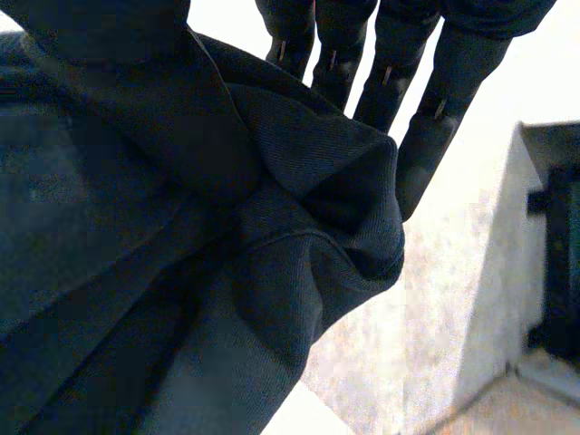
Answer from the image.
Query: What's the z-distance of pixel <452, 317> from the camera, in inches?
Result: 36.4 inches
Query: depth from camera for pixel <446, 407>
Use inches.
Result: 38.3 inches
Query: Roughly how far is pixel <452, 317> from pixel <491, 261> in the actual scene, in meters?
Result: 0.204 meters
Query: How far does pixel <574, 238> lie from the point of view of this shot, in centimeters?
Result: 105.2 centimeters
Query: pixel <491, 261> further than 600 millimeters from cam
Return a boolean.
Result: true
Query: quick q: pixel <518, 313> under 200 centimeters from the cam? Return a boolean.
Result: true
